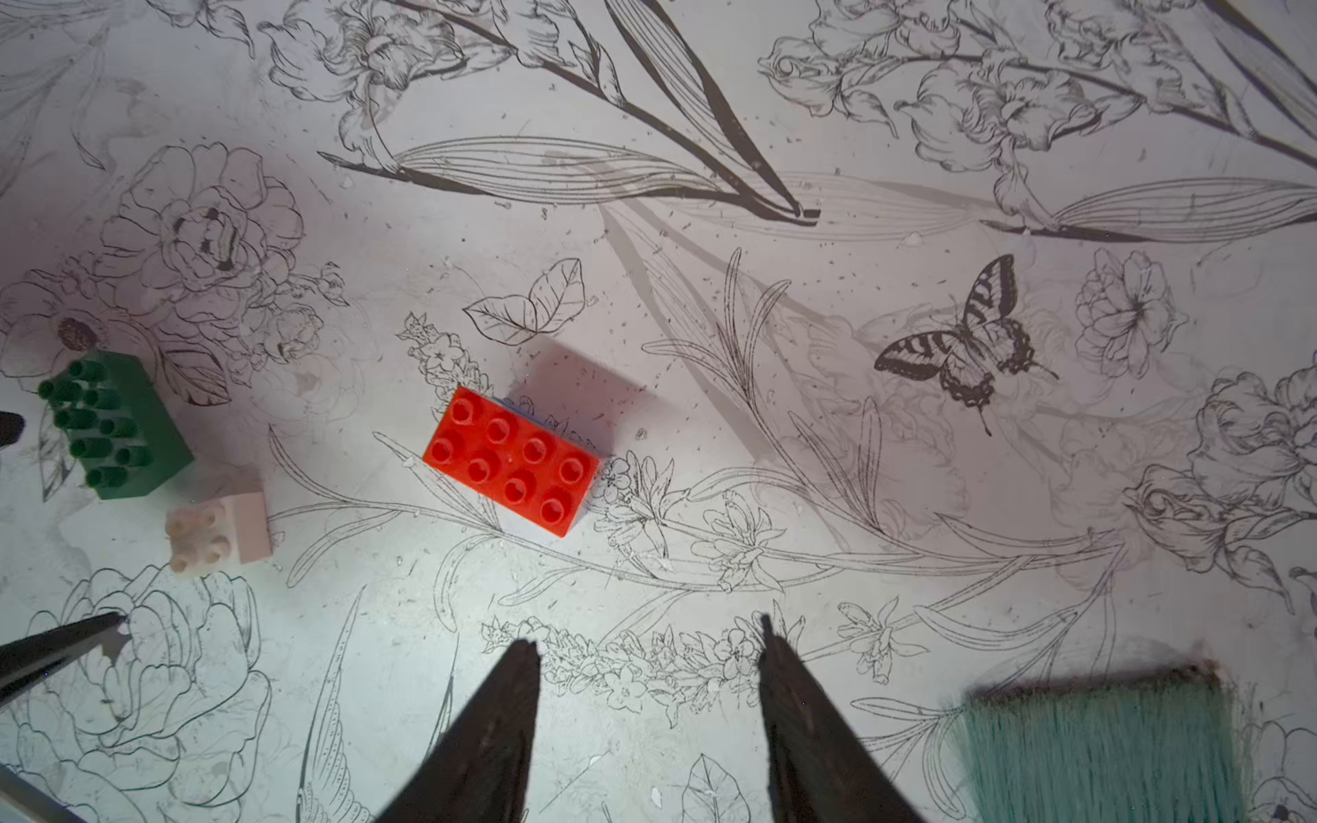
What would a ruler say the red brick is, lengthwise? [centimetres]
6.4 cm
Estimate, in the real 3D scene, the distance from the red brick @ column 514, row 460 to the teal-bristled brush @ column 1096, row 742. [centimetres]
29.1 cm
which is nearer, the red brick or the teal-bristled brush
the red brick
